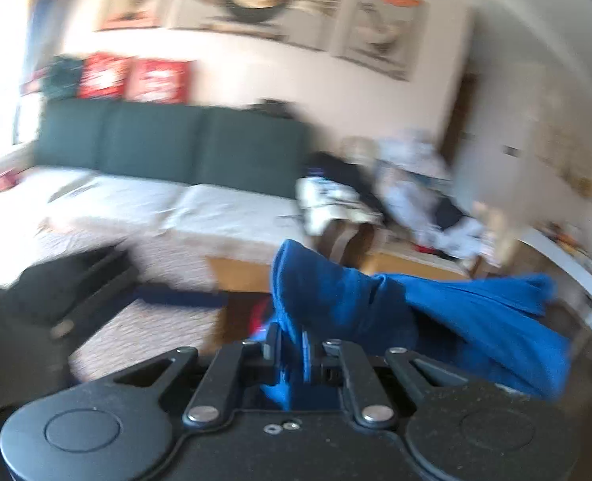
the surface at <517, 215> distance to camera:
219 cm
the surface at <327, 458> distance to camera:
4 cm
the surface at <257, 202> distance to camera:
149 cm
the surface at <491, 203> distance to camera:
230 cm
the surface at <405, 58> distance to camera:
156 cm
the surface at <487, 212> distance to camera:
234 cm
the surface at <344, 50> z-depth:
152 cm
